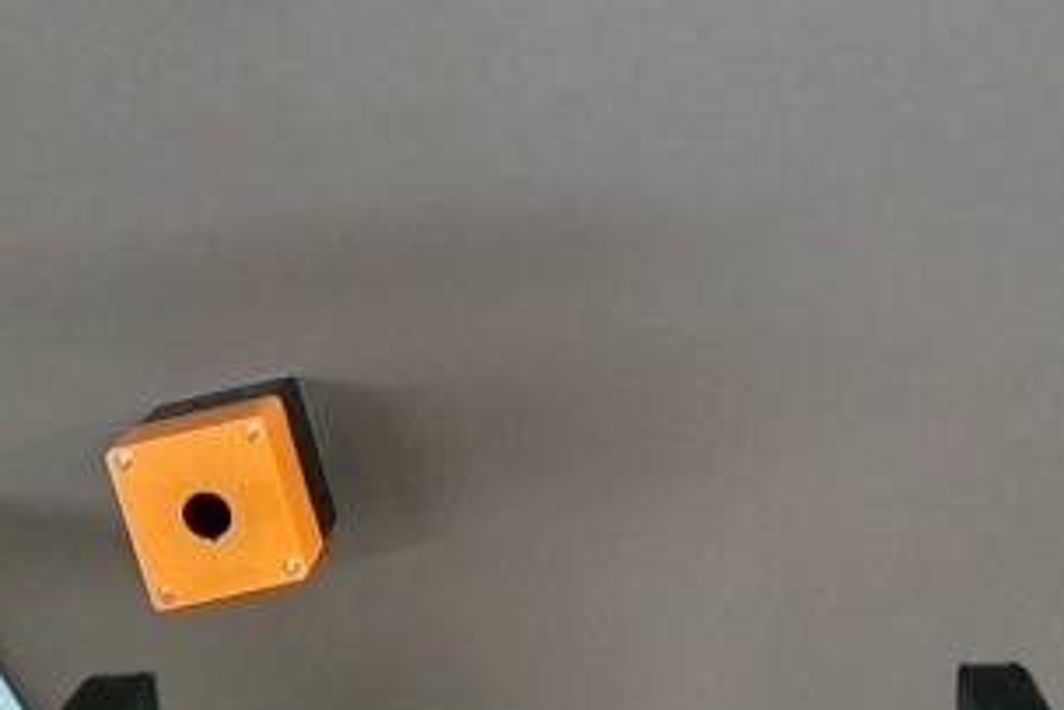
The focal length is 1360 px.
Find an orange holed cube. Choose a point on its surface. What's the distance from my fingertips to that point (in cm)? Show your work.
Where the fingertips would meet: pixel (559, 694), depth ≈ 16.4 cm
Orange holed cube: pixel (215, 477), depth ≈ 59.0 cm
Forward = object depth - fingertip depth = 59.0 - 16.4 = 42.6 cm
Right of the fingertips ≈ -17.8 cm
Down from the fingertips ≈ 6.1 cm
Total distance = √(forward² + right² + down²) = √(42.6² + (-17.8)² + 6.1²) = 46.6 cm
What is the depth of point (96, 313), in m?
0.64
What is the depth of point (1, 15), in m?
0.62
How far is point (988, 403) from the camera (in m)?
0.65
